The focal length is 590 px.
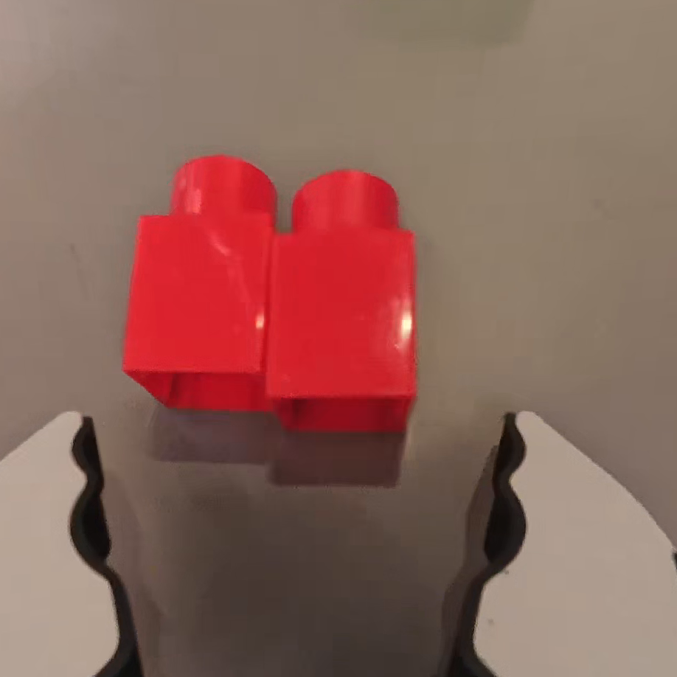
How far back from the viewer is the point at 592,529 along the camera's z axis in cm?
8.8

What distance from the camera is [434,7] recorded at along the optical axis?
201 mm

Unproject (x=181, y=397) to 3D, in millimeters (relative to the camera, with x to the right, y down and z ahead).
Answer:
(-40, 16, 147)

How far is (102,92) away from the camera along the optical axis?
197mm

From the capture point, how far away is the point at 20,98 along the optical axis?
19.8 centimetres

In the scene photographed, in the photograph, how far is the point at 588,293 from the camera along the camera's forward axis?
0.164 m

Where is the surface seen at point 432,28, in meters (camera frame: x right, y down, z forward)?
(0.027, -0.087, 0.198)

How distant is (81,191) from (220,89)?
0.052m

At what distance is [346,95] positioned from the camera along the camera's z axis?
19.1 cm

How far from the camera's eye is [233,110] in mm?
192

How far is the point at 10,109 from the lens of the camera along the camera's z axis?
19.6cm

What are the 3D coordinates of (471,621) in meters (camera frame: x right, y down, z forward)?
(0.017, 0.036, 0.071)

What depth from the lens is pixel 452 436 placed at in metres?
0.150
